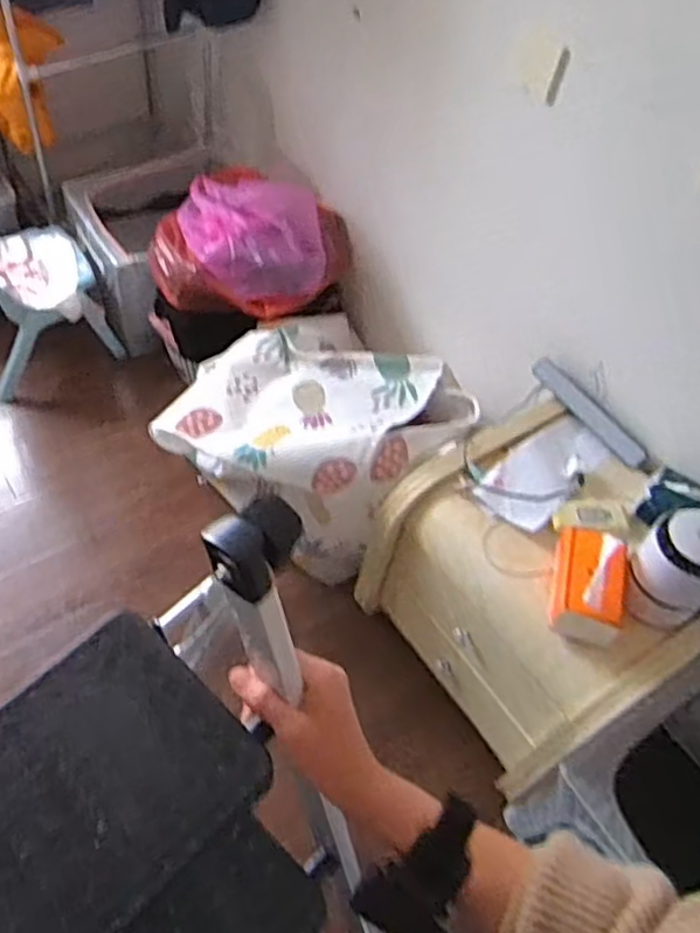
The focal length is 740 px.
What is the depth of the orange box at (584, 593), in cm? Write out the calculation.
Edge pixels: (589, 528), (589, 645)
Actual span: about 17.9 cm
Span in the image = 645 - 528 = 117 px
Distance = focal length * actual span / span in the image = 740 * 17.9 / 117 = 113.2 cm
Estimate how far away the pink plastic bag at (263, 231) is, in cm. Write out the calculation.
Edge pixels: (180, 232), (324, 232)
Actual span: about 35.7 cm
Span in the image = 324 - 180 = 144 px
Distance = focal length * actual span / span in the image = 740 * 35.7 / 144 = 183.5 cm
